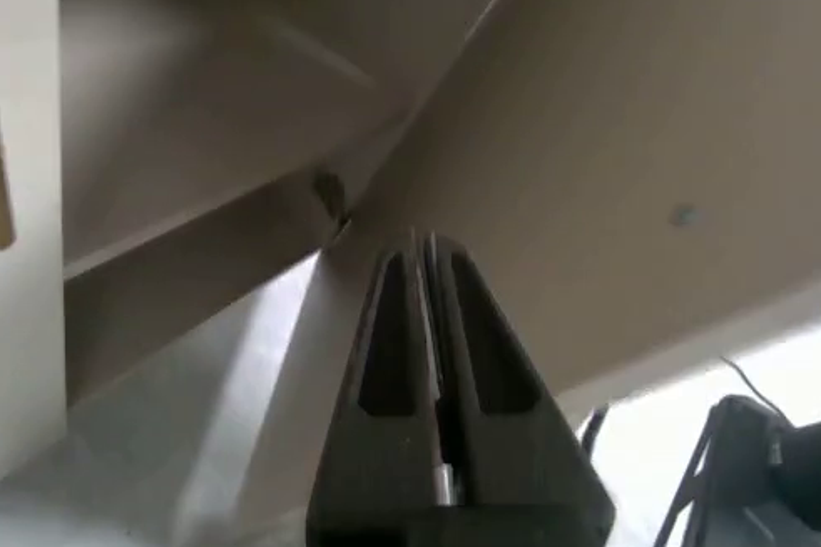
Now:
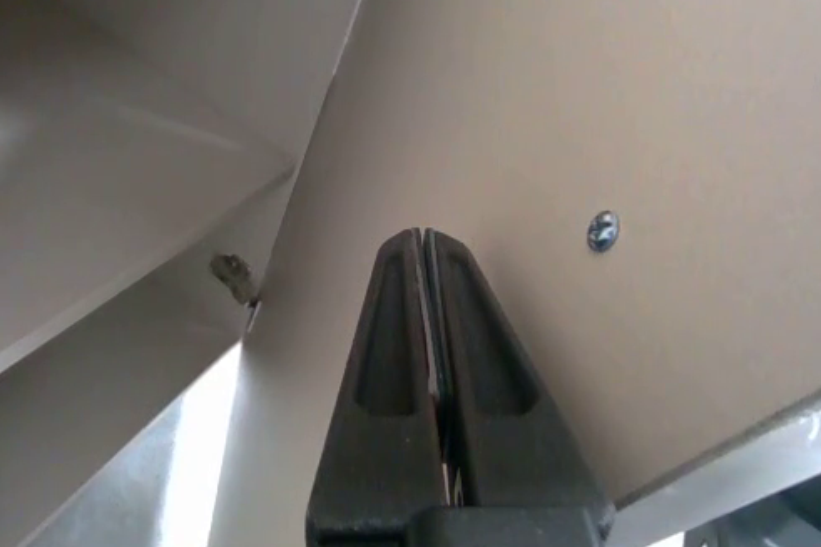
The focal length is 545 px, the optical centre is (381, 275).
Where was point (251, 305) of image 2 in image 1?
[341, 221]
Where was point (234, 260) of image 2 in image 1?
[334, 179]
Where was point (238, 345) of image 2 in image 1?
[317, 253]
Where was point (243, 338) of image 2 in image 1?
[323, 248]
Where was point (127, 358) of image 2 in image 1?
[227, 246]
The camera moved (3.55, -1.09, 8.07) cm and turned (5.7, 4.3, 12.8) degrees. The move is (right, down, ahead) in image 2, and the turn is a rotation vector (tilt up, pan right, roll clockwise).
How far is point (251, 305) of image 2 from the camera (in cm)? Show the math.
In image 1: (341, 221)
Lens distortion: small
With the camera's turn undone = (341, 221) rotated by (-5.7, -4.3, -12.8) degrees = (295, 290)
Disparity in x = 295 - 251 = 44 px
Pixels from centre = 295 - 381 = -86 px
Depth = (focal length × move right - pixels from centre × move ahead) / disparity = (545 × 3.55 - (-86) × 8.07) / 44 = (1934.75 - (-694.02)) / 44 = 2628.77 / 44 = 59.7 cm
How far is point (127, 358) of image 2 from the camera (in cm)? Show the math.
In image 1: (227, 246)
Lens distortion: small
With the camera's turn undone = (227, 246) rotated by (-5.7, -4.3, -12.8) degrees = (185, 340)
Disparity in x = 185 - 127 = 58 px
Pixels from centre = 185 - 381 = -196 px
Depth = (focal length × move right - pixels from centre × move ahead) / disparity = (545 × 3.55 - (-196) × 8.07) / 58 = (1934.75 - (-1581.72)) / 58 = 3516.47 / 58 = 60.6 cm
